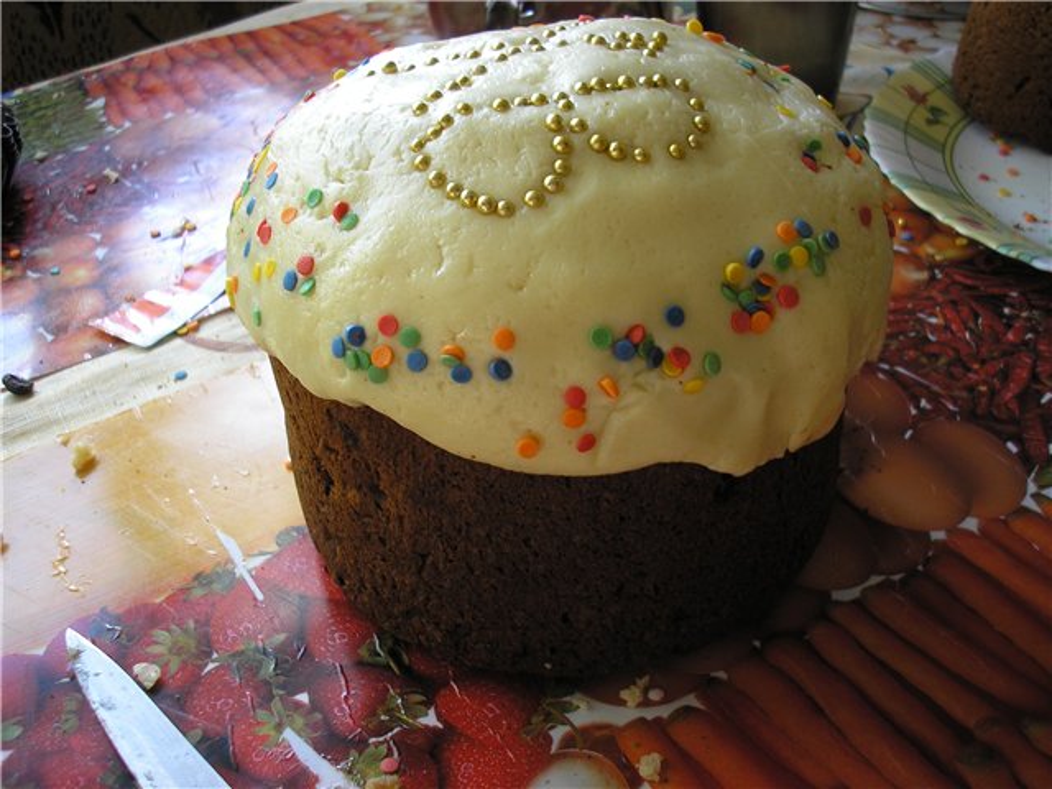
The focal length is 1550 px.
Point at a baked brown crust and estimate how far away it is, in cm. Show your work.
Position in the image: (548, 541)
Endpoints: (306, 516), (799, 566)
Span in the image = √((799 - 306)² + (566 - 516)²) = 496 px
Physical span ≈ 12.5 cm
Distance from the camera = focal length × physical span / span in the image = 1550 × 12.5 / 496 = 39.1 cm
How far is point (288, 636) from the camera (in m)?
0.43
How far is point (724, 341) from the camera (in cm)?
35.5
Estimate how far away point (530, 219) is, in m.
0.36
